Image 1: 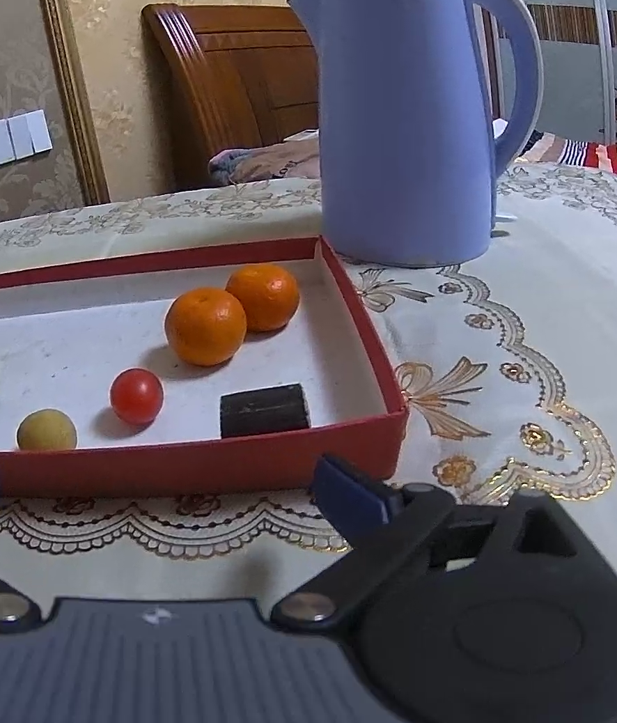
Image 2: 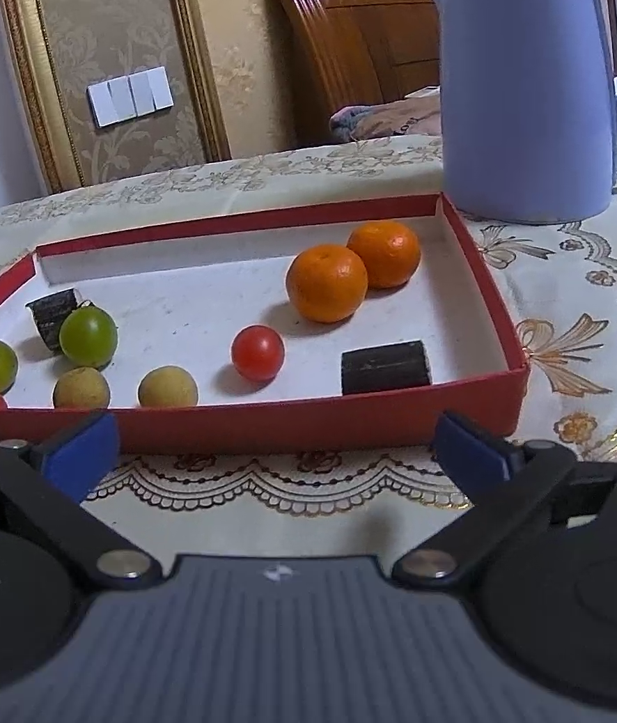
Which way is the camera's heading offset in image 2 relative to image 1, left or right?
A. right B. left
B
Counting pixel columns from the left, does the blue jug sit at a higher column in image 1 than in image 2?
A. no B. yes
A
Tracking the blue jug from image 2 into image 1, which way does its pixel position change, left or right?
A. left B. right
A
